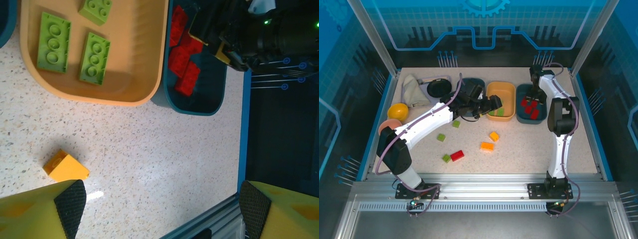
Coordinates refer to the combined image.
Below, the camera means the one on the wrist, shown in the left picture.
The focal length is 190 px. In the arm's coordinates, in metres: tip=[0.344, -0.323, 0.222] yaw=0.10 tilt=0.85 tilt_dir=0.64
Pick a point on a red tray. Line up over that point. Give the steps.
Red tray: pixel (209, 107)
Spot straight below the gripper: (49, 137)
Error right in the picture: about 0.267 m
Error up in the picture: about 0.035 m
Picture right, in the arm's axes = (cos(yaw), sin(yaw)) = (cos(0.10), sin(0.10)) = (0.995, 0.100)
Picture up, in the arm's axes = (-sin(yaw), cos(yaw)) = (-0.100, 0.995)
Move = error right * picture right + error up * picture up = 0.267 * (0.995, 0.100) + 0.035 * (-0.100, 0.995) = (0.262, 0.062) m
Goal = tip + move = (0.344, -0.323) + (0.262, 0.062) = (0.606, -0.261) m
Distance to move = sqrt(0.262^2 + 0.062^2) = 0.269 m
Lined up before the move (within 0.02 m)? 0.269 >= 0.02, so no
